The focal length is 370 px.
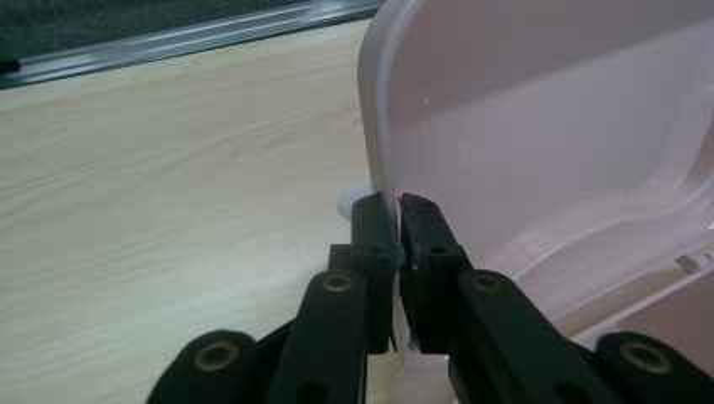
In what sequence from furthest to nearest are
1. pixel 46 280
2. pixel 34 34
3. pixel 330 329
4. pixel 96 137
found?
pixel 34 34
pixel 96 137
pixel 46 280
pixel 330 329

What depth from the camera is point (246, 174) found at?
31.5cm

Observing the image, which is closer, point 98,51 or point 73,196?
point 73,196

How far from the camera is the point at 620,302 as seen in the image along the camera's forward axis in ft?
1.037

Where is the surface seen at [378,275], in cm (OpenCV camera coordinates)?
(0.5, 1.6, 8.0)

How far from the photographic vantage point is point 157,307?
0.911 ft

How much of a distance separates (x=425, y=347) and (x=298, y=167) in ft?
0.841

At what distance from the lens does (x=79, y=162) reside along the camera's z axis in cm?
30.1

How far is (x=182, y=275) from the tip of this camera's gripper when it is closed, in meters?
0.232

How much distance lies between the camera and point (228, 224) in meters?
0.302

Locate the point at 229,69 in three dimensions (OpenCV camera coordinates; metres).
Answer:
(-0.119, -0.124, 0.341)

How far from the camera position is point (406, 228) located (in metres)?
0.094

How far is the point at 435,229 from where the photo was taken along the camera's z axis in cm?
9.0

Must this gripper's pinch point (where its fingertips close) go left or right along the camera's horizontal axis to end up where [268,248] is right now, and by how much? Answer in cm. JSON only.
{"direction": "left", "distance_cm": 8.2}

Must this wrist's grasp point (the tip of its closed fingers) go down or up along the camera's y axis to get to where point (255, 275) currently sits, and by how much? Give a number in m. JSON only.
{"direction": "down", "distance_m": 0.051}

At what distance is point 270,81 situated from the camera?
0.342 meters

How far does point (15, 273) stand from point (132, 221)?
87 millimetres

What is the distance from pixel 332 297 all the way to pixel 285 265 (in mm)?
238

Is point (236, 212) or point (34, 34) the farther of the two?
point (34, 34)

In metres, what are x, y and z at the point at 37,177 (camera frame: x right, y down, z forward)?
(-0.259, -0.020, 0.294)

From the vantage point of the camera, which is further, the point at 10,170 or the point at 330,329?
the point at 10,170

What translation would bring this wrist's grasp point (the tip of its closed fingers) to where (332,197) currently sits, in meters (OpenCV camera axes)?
(-0.031, -0.011, 0.205)

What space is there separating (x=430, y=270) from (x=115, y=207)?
0.992ft

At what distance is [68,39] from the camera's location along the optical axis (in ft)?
3.398

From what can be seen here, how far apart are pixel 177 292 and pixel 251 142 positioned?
13.8 cm

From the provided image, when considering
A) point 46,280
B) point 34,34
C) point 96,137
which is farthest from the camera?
point 34,34

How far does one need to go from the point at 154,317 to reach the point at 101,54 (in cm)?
107.6
